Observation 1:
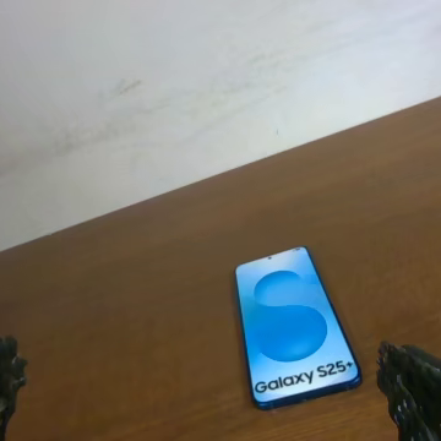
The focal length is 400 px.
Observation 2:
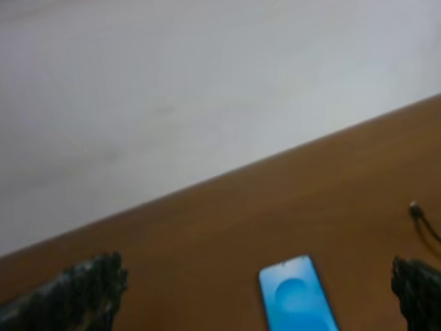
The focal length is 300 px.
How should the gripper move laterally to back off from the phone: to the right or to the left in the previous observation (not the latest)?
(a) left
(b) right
a
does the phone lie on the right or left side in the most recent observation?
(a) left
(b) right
b
